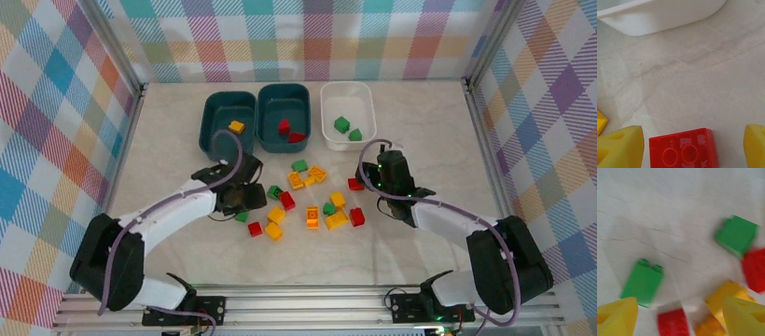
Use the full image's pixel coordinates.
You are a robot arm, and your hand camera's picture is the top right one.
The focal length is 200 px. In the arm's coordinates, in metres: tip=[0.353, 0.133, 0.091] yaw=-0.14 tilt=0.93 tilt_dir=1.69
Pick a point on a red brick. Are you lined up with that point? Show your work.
Red brick: at (683, 154)
Going straight down, the gripper lands at: (726, 142)
Error right in the image ≈ -0.027 m
Error up in the image ≈ -0.008 m
Image right, in the arm's axes = (cos(yaw), sin(yaw)) = (cos(-0.14), sin(-0.14)) = (0.990, -0.140)
Image up, in the arm's axes = (-sin(yaw), cos(yaw)) = (0.140, 0.990)
Move = error right · image right + error up · image up = -0.027 · (0.990, -0.140) + (-0.008) · (0.140, 0.990) = (-0.028, -0.004) m
New position = tip + move = (0.353, 0.133) + (-0.028, -0.004) = (0.325, 0.129) m
Distance to move = √((-0.028)² + (-0.004)²) = 0.028 m
Lined up (within 0.02 m)? 0.028 ≥ 0.02, so no
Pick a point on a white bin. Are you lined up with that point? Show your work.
White bin: at (682, 12)
Going straight down, the gripper lands at: (726, 142)
Error right in the image ≈ -0.023 m
Error up in the image ≈ 0.109 m
Image right, in the arm's axes = (cos(yaw), sin(yaw)) = (cos(-0.14), sin(-0.14)) = (0.990, -0.140)
Image up, in the arm's axes = (-sin(yaw), cos(yaw)) = (0.140, 0.990)
Move = error right · image right + error up · image up = -0.023 · (0.990, -0.140) + 0.109 · (0.140, 0.990) = (-0.008, 0.111) m
New position = tip + move = (0.353, 0.133) + (-0.008, 0.111) = (0.345, 0.244) m
Distance to move = √((-0.008)² + 0.111²) = 0.111 m
Lined up (within 0.02 m)? 0.111 ≥ 0.02, so no
